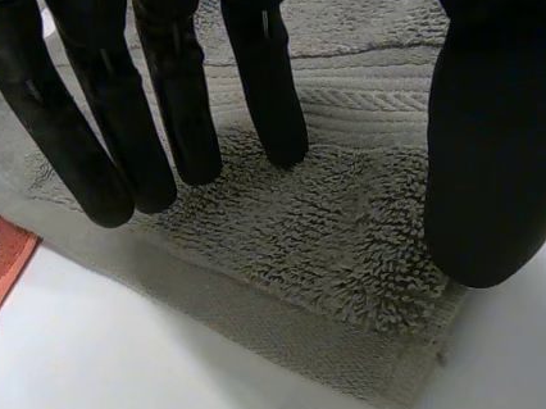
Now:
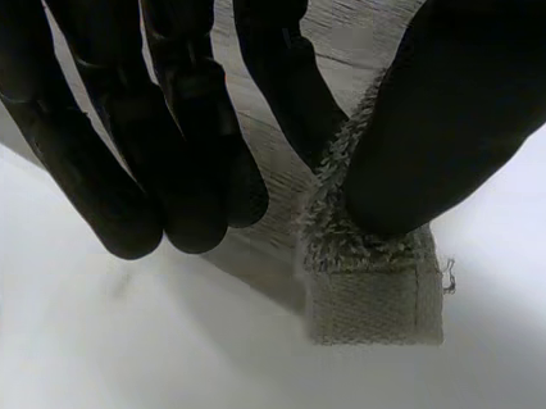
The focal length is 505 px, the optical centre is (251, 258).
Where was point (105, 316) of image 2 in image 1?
out of view
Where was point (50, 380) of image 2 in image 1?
out of view
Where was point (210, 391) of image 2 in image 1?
out of view
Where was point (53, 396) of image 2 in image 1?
out of view
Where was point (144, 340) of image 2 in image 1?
out of view
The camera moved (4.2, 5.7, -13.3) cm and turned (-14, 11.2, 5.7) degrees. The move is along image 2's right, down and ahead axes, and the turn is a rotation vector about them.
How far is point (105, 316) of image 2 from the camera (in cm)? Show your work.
Same point in image 1: out of view, so can't triangulate
Depth ~ 23.5 cm
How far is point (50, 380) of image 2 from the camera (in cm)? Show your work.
Same point in image 1: out of view, so can't triangulate
Depth ~ 23.6 cm
